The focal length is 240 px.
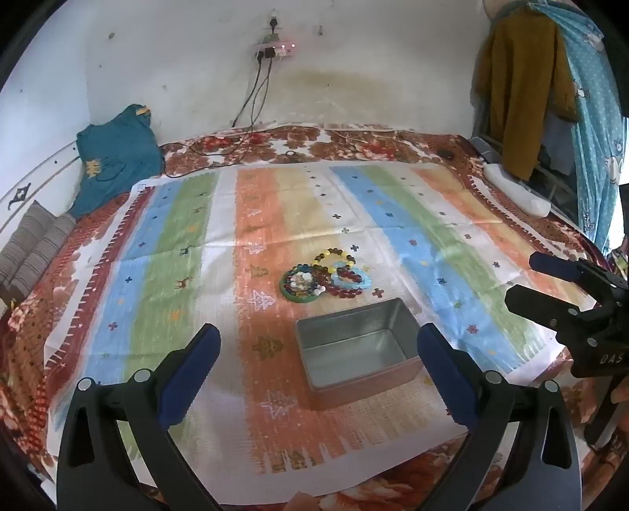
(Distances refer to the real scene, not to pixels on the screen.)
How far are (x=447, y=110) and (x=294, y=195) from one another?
3.614 ft

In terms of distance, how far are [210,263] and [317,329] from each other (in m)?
0.249

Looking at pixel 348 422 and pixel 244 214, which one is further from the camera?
pixel 244 214

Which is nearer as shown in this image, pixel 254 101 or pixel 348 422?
pixel 348 422

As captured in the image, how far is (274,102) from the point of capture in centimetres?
90.6

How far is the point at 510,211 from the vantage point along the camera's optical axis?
72.0 cm

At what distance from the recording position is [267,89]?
856 mm

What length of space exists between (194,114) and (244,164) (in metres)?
0.443

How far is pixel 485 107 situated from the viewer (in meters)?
0.940

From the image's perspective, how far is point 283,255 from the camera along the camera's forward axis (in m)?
0.452

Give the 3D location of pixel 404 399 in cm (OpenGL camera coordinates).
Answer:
(10.6, -17.3, -24.7)

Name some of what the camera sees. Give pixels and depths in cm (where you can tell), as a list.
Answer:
- wall socket [273, 49]
- green bangle [299, 299]
- empty metal tin [354, 354]: 30.6 cm
- flowered bedsheet [354, 146]: 94.3 cm
- striped mat [197, 256]: 42.7 cm
- striped cushion [32, 242]

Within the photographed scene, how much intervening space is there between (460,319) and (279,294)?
31.0 cm

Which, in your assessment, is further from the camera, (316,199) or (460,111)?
(460,111)

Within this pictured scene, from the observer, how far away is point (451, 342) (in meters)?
0.314

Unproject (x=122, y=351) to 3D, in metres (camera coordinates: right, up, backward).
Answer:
(-0.297, -0.139, -0.255)

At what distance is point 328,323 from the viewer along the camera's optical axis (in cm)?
28.6

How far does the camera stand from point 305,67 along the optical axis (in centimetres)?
81.3
